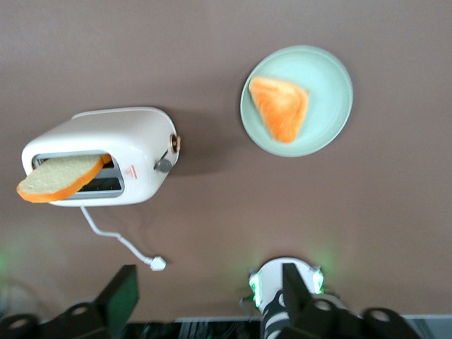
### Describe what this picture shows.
A white toaster with a slice of bread sticking out of it lies on a brownish surface near a pale green plate holding a triangular piece of toast, with robot parts along the bottom edge.

### Would the hand remain short of the toaster near (106, 151) following a 500 mm forward move along its axis? Answer yes or no.
no

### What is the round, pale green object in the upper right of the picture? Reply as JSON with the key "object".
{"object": "plate"}

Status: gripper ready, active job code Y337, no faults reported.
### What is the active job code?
The active job code is Y337.

### You're trying to reach the toaster near (106, 151). Move left or right? Reply in plain English.
It's left for the toaster near (106, 151).

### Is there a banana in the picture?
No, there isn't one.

